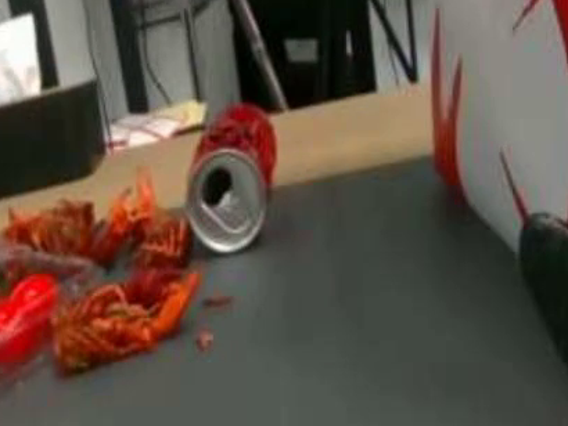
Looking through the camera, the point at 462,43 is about 35.7 centimeters away.
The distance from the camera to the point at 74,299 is 37.1 centimeters.
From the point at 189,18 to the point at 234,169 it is 150.7 centimeters.
